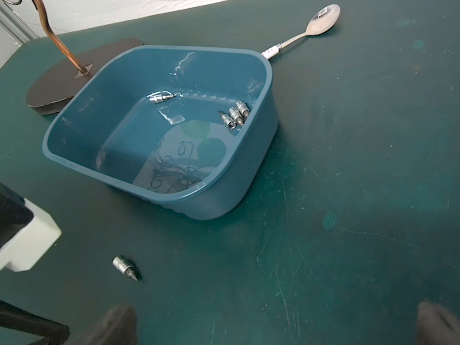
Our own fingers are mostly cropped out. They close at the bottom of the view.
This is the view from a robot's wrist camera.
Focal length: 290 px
In the gripper's forward direction, the gap from the tips to the metal spoon at (327,16) measures 37.3 centimeters.
To center on the blue storage box at (165,150), the arm must translate left.
The gripper is lined up with the metal spoon at (327,16) once it moves 7.9 centimeters right and 7.1 centimeters up.
The axial distance from the jaws to the blue storage box at (165,150) is 25.3 centimeters.
